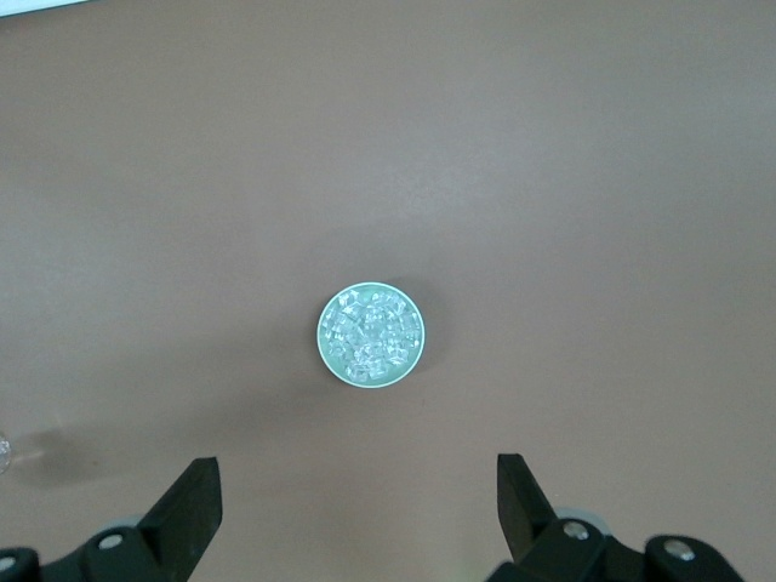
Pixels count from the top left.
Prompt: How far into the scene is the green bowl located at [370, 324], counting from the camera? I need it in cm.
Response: 60.4

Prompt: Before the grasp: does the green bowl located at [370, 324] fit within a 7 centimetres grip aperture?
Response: no

